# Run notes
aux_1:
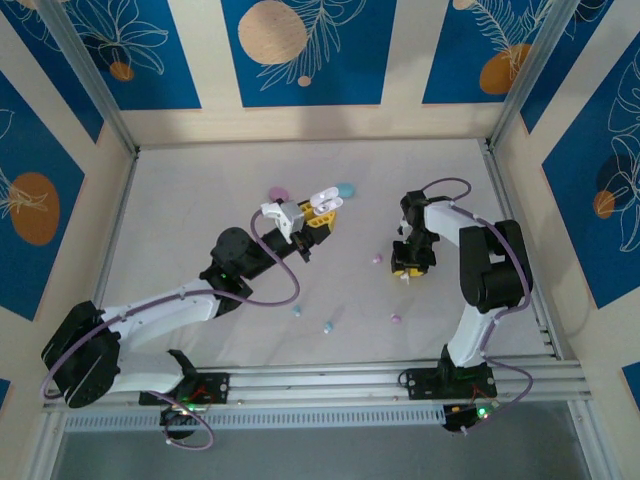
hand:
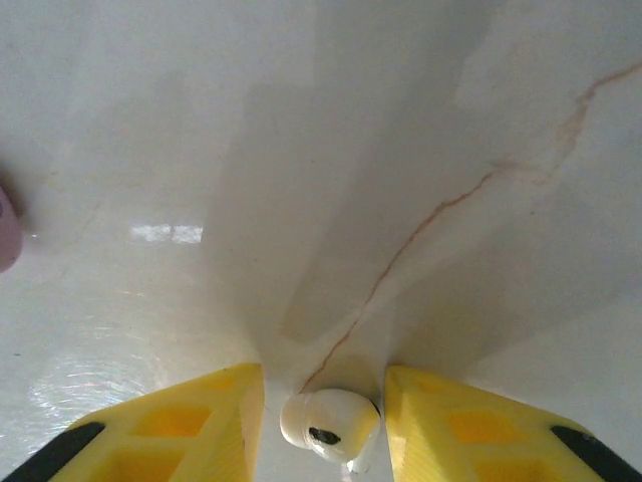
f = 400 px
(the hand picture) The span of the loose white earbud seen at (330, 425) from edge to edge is 1.6 cm.
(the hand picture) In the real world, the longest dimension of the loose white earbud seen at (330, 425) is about 2.3 cm.
